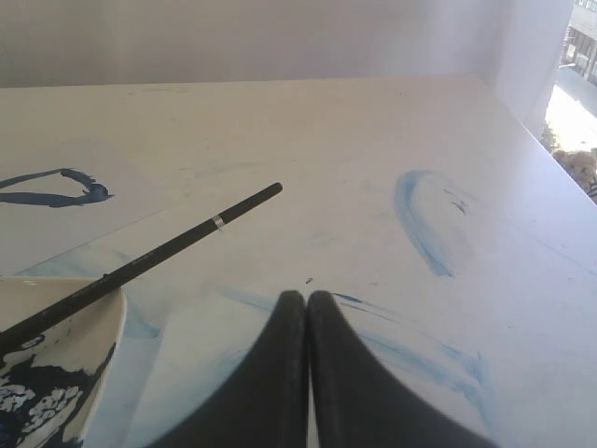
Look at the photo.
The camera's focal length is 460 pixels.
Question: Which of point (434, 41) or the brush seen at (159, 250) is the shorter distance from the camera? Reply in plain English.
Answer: The brush seen at (159, 250) is the nearer one.

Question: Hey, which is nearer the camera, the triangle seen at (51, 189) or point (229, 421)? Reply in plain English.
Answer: Point (229, 421) is the nearer one.

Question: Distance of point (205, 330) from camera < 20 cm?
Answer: No.

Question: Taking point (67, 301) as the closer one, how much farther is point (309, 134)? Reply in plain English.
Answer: By about 25.1 cm.

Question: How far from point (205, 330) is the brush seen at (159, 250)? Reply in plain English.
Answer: Best guess: 6.5 cm.

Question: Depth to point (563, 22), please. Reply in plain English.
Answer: The depth is 69.0 cm.

